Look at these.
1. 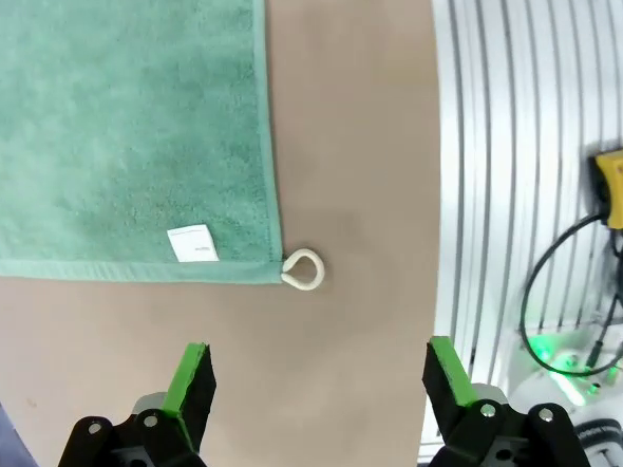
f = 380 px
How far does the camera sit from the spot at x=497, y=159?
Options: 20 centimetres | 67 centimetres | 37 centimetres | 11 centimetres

37 centimetres

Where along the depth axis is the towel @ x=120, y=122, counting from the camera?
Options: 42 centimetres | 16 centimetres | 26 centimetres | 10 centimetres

26 centimetres

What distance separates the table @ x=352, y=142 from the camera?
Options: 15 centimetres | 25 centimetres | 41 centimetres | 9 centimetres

25 centimetres

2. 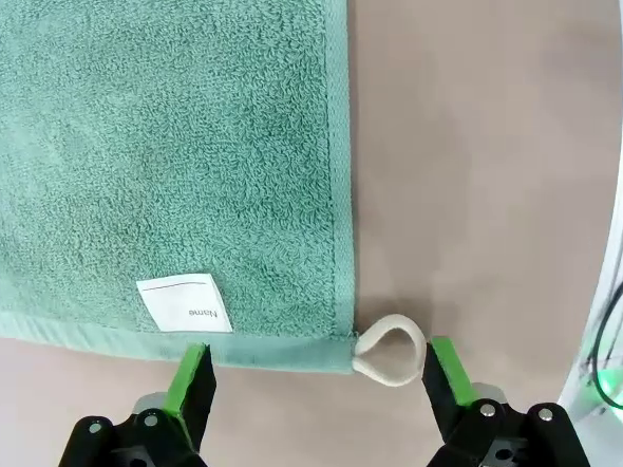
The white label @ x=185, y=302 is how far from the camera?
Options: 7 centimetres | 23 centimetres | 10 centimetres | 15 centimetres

15 centimetres

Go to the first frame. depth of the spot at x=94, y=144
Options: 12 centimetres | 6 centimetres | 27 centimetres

27 centimetres

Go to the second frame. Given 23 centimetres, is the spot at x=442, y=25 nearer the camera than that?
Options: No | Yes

Yes

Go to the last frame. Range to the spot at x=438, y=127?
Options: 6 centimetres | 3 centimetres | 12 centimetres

12 centimetres

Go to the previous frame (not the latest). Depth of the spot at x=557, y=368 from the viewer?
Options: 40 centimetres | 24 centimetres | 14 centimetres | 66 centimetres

40 centimetres

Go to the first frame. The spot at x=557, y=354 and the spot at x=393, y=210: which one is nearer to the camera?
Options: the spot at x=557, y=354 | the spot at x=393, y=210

the spot at x=393, y=210

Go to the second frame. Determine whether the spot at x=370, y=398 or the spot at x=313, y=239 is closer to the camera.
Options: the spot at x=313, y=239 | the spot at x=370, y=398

the spot at x=313, y=239

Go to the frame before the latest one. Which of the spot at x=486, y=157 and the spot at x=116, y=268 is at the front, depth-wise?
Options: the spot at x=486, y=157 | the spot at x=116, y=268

the spot at x=116, y=268

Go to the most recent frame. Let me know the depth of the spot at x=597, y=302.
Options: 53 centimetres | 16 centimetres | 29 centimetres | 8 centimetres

29 centimetres

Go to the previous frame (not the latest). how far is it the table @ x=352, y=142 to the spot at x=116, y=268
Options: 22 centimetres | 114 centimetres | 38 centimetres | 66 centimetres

22 centimetres

